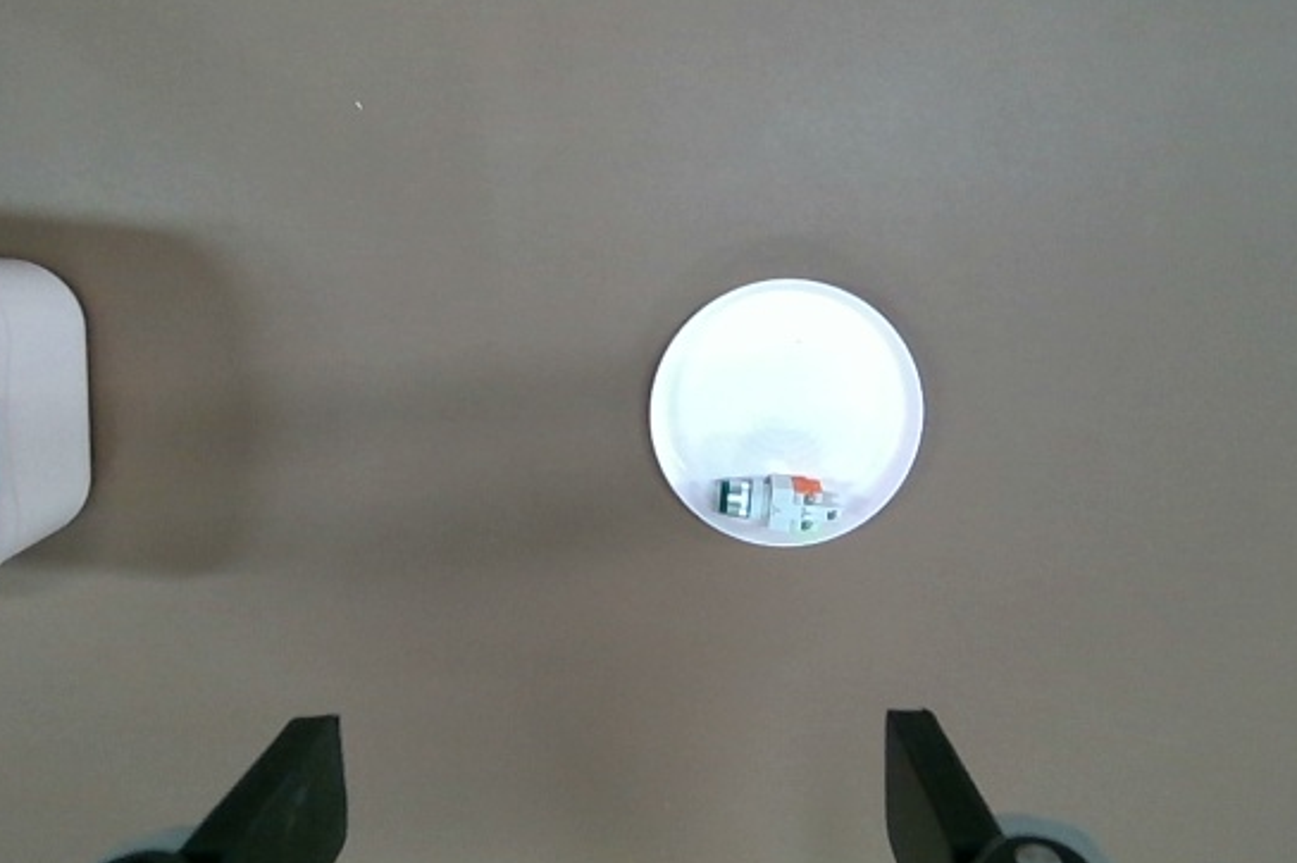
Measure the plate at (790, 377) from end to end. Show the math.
True size ≈ 18.5 cm
Edge pixels: (652, 412), (923, 412)
Size in pixels = 923 − 652 = 271 px
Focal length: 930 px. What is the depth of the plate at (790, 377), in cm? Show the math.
Distance = focal length × true size / size in pixels = 930 × 18.5 / 271 = 63.5 cm
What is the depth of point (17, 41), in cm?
61.9
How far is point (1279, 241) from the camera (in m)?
0.61
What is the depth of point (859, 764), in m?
0.69
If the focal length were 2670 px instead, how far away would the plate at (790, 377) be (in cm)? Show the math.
Distance = focal length × true size / size in pixels = 2670 × 18.5 / 271 = 182.3 cm
